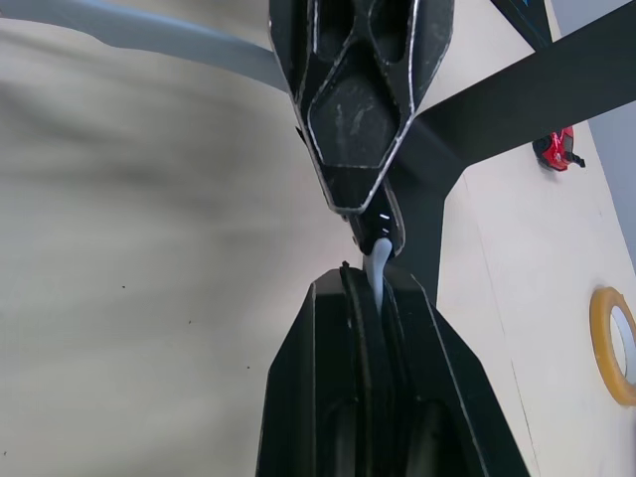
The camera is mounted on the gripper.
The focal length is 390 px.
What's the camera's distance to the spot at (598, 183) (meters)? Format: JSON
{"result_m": 0.51}

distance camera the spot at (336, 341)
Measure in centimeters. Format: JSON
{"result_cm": 7}

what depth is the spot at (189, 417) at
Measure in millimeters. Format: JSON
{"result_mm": 115}

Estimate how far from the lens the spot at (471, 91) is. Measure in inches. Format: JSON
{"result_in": 7}

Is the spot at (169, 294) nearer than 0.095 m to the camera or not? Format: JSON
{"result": false}

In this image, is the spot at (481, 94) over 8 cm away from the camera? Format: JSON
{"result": true}

